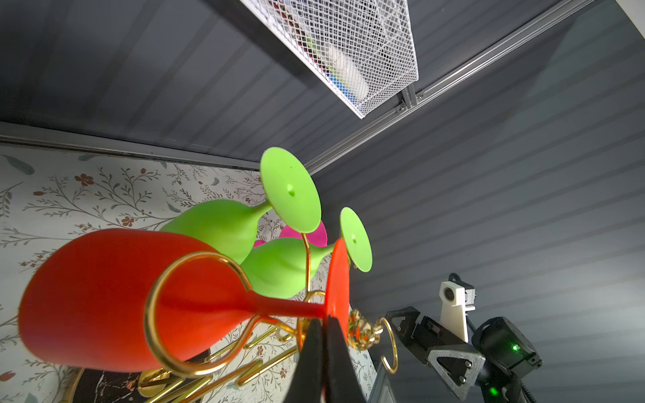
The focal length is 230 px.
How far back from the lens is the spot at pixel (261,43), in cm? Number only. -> 34.6
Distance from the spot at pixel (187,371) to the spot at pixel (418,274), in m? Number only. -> 0.776
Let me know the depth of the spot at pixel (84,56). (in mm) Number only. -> 270
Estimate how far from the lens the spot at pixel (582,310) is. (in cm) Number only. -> 57.8
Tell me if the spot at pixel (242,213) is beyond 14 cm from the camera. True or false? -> True
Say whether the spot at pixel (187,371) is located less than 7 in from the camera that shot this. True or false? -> True
